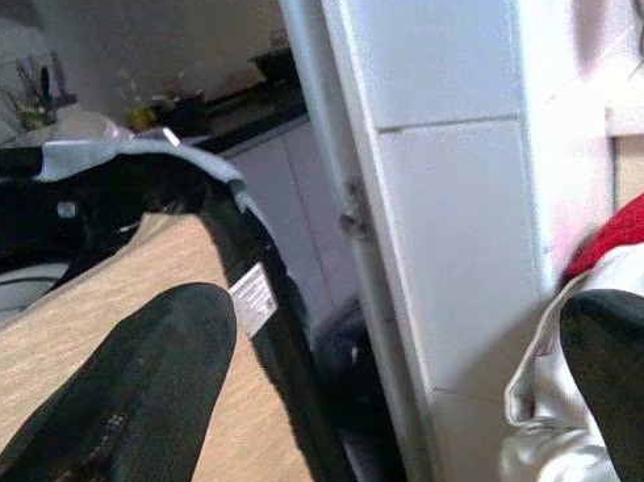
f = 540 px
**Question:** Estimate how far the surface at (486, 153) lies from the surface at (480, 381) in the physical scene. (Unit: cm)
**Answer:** Approx. 22.5 cm

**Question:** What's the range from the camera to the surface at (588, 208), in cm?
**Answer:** Approx. 44.8 cm

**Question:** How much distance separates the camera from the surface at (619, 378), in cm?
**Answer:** Approx. 8.1 cm

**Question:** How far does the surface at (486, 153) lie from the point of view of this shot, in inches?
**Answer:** Approx. 15.1 in

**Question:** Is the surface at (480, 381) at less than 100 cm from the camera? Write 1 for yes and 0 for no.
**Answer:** 1

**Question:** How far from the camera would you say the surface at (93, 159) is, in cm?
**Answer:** Approx. 49.7 cm

